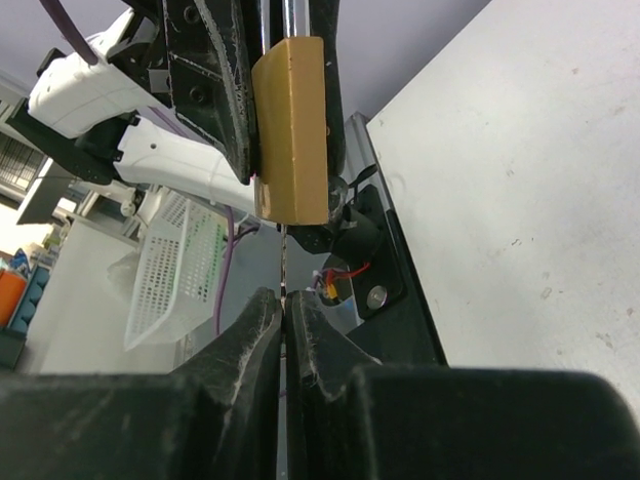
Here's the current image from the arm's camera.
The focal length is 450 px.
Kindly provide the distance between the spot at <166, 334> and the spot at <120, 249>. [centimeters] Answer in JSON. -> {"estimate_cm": 228.3}
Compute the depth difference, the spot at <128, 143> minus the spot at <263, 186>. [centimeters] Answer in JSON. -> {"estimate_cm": 34.6}
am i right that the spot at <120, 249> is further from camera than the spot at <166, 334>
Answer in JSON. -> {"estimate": true}
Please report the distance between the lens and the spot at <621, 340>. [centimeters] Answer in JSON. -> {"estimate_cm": 33.1}
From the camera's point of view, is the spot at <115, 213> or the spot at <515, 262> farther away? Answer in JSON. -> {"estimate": "spot at <115, 213>"}
